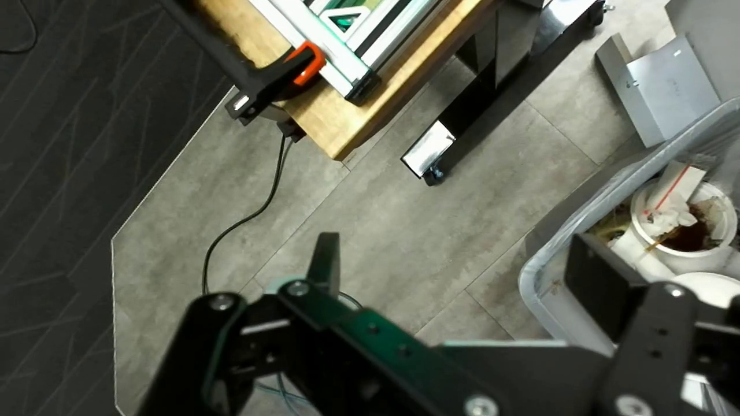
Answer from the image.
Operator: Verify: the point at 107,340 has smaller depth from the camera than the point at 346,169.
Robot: no
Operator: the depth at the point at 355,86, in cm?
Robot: Estimated at 40.1 centimeters.
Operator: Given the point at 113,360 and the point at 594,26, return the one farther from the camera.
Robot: It would be the point at 113,360.
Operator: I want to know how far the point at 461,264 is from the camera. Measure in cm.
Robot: The depth is 114.6 centimeters.
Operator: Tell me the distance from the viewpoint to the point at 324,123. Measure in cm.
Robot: About 44.3 centimeters from the camera.
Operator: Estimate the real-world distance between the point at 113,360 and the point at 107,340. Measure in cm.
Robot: Just about 7.3 centimeters.
